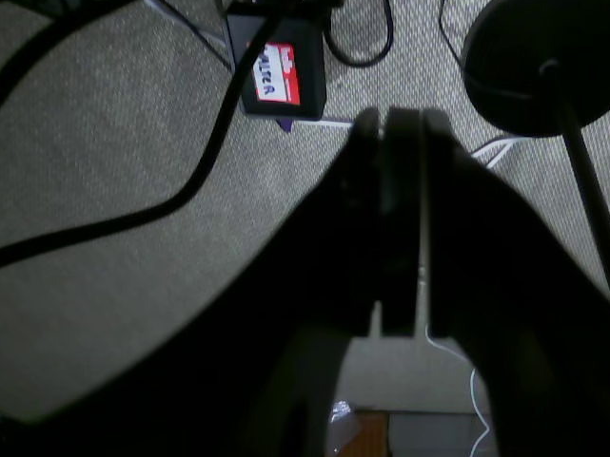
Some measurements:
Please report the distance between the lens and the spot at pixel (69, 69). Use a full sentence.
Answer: From where the picture was taken, the spot at pixel (69, 69) is about 75.5 centimetres away.
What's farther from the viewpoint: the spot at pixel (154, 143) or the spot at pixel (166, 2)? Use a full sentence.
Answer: Of the spot at pixel (154, 143) and the spot at pixel (166, 2), the one with the larger depth is the spot at pixel (154, 143).
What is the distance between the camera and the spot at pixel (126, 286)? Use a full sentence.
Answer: Along the camera's viewing axis, the spot at pixel (126, 286) is 113.0 centimetres out.
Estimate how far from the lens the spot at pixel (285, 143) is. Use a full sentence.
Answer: In this image, the depth of the spot at pixel (285, 143) is roughly 79.4 centimetres.
